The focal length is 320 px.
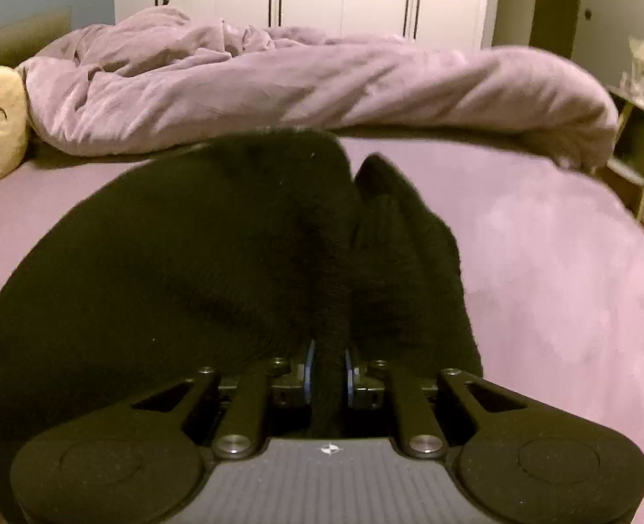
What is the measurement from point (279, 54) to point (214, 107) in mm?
127

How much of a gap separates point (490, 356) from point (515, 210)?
0.191 meters

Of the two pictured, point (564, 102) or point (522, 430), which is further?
point (564, 102)

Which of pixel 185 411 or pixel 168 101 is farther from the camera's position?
pixel 168 101

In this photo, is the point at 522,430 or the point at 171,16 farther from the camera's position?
the point at 171,16

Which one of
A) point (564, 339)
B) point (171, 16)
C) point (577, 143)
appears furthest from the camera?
point (171, 16)

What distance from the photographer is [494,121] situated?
0.420 meters

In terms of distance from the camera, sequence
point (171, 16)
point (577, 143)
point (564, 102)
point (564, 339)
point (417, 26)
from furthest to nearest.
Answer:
point (417, 26)
point (171, 16)
point (577, 143)
point (564, 102)
point (564, 339)

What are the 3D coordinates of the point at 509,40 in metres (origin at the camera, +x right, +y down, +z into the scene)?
(1.927, -2.336, 2.378)

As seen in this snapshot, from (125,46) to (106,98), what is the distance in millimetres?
259

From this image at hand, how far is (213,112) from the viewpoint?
0.399 metres

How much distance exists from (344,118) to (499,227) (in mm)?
263

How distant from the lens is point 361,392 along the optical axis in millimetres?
83

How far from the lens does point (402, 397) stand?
0.232 feet

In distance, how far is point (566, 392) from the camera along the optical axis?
0.148m

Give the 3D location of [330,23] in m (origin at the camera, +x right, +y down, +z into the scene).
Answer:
(0.039, -1.377, 1.505)

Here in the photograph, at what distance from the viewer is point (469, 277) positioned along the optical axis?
8.79 inches

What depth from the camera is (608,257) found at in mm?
244

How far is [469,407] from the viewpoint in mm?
64

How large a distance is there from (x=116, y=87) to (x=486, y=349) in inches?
26.31

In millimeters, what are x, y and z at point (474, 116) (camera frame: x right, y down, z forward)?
(228, -222, 416)

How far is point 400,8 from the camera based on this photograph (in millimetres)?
1378
